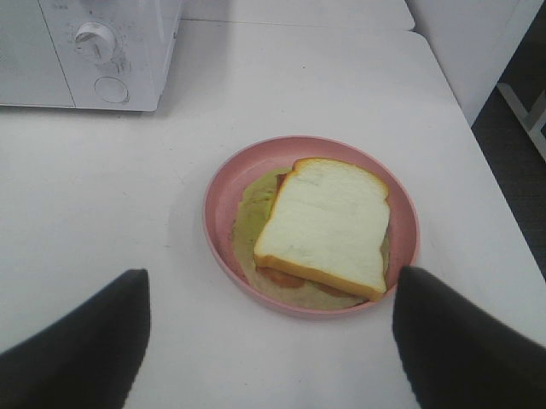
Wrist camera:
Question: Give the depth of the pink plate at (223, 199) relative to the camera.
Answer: ~43.6 centimeters

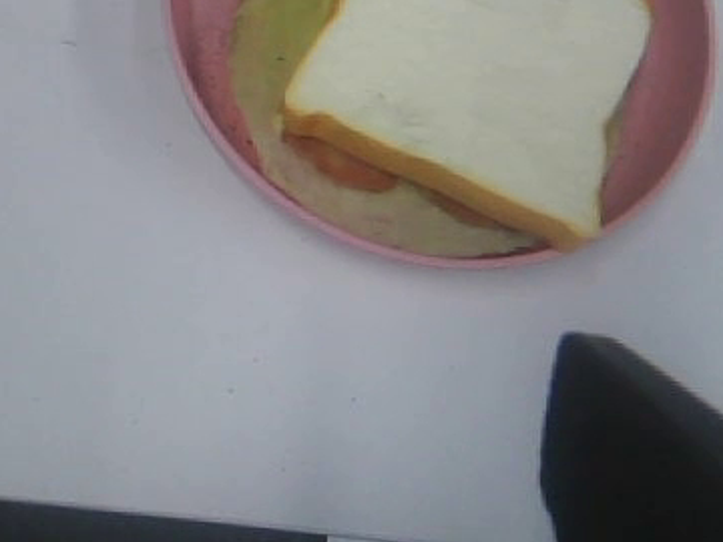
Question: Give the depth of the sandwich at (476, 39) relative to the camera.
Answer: ~34.4 centimeters

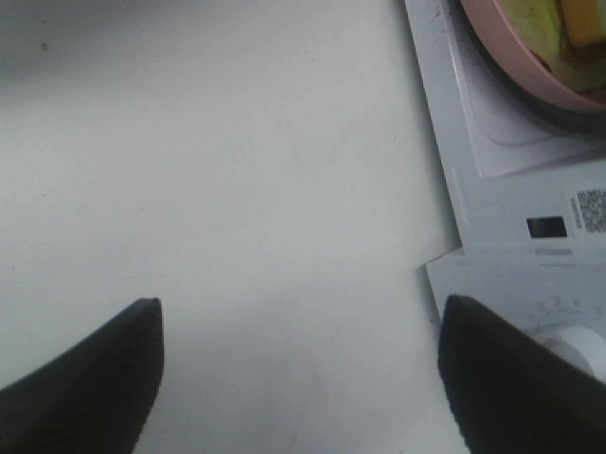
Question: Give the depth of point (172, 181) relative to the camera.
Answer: ~26.0 centimeters

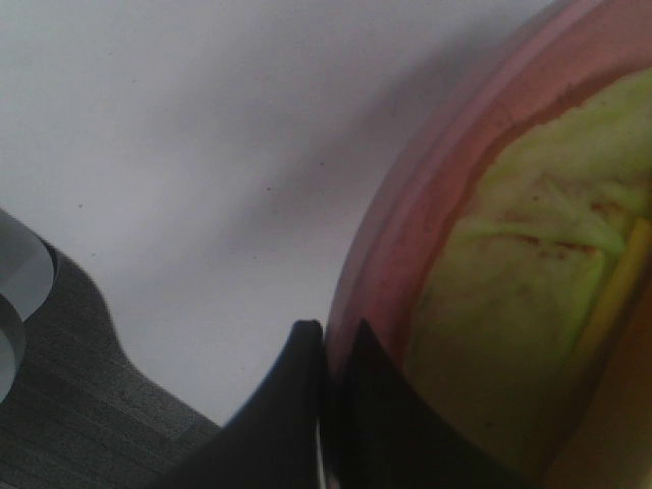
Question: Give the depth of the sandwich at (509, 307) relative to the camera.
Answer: ~12.8 centimeters

